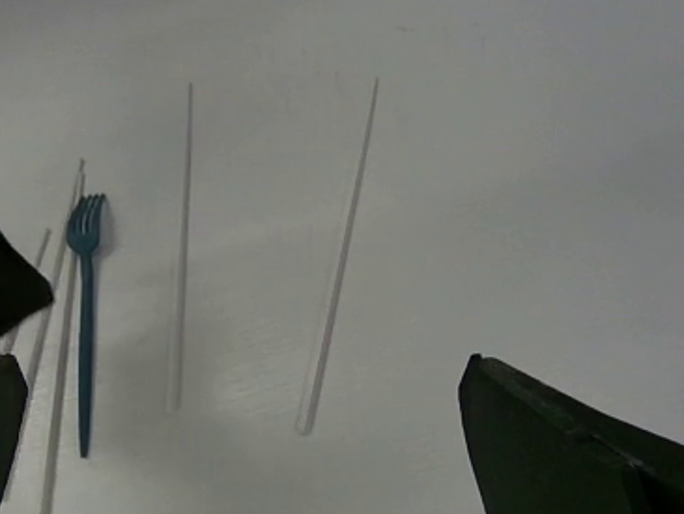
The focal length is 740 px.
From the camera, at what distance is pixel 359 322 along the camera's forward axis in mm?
428

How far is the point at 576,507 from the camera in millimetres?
101

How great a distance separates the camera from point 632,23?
0.477m

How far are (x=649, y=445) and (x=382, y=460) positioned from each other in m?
0.311

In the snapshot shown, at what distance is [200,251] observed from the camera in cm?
45.9

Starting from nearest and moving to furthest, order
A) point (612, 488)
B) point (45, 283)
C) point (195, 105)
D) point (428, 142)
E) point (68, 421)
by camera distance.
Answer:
point (612, 488) → point (45, 283) → point (68, 421) → point (428, 142) → point (195, 105)

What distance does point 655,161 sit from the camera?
44.0 cm

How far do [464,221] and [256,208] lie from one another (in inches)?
4.97

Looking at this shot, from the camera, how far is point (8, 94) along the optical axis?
1.740 feet

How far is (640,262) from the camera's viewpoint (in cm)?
42.0

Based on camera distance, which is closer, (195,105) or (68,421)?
(68,421)

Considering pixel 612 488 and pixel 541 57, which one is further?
pixel 541 57

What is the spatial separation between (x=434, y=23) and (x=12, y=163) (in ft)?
1.013

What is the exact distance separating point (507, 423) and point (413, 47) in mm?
402

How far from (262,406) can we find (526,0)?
12.10 inches

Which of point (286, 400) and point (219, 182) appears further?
point (219, 182)

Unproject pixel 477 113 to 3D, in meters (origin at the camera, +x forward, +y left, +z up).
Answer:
(0.469, -0.081, 0.088)

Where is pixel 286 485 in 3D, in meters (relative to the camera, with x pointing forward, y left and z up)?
(0.399, 0.030, -0.124)

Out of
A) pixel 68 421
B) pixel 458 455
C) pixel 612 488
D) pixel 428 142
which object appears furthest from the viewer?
pixel 428 142

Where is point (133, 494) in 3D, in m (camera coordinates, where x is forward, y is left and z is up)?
(0.408, 0.119, -0.136)

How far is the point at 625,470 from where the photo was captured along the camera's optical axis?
3.56 inches

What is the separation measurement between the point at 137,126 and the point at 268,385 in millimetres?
210

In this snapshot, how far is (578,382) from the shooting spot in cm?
40.1
